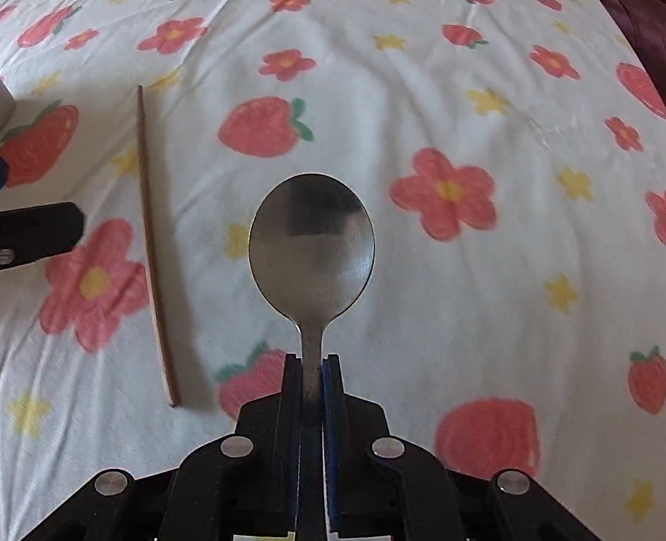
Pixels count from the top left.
Q1. Camera-to-flowered cloth at column 442, row 45 range? Answer in a sentence.
A1. The flowered cloth at column 442, row 45 sits 10in from the camera.

Q2. depth check: the metal spoon at column 313, row 238 beyond point column 48, row 160? Yes or no?
A2. No.

Q3. I need the actual distance from point column 48, row 160 to the metal spoon at column 313, row 238, not the on-screen one. Answer in a sentence.
A3. The distance separating point column 48, row 160 and the metal spoon at column 313, row 238 is roughly 8in.

Q4. From the flowered cloth at column 442, row 45, how far is point column 351, row 278? Answer in a sentence.
A4. Between the flowered cloth at column 442, row 45 and point column 351, row 278, the distance is 9in.

